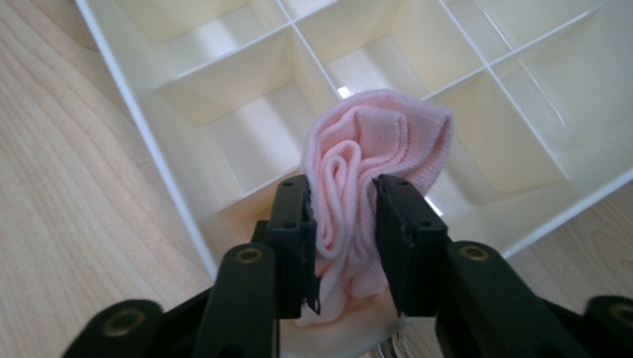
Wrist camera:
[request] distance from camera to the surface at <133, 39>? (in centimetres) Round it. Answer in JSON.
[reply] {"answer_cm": 15}
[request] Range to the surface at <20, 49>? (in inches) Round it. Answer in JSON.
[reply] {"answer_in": 7}
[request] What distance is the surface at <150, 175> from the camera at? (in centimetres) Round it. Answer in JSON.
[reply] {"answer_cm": 17}
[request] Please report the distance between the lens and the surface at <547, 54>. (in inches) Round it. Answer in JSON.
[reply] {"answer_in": 7}
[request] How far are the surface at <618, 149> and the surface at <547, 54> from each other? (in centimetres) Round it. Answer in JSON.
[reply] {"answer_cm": 7}
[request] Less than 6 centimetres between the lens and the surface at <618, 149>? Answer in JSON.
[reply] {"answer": false}
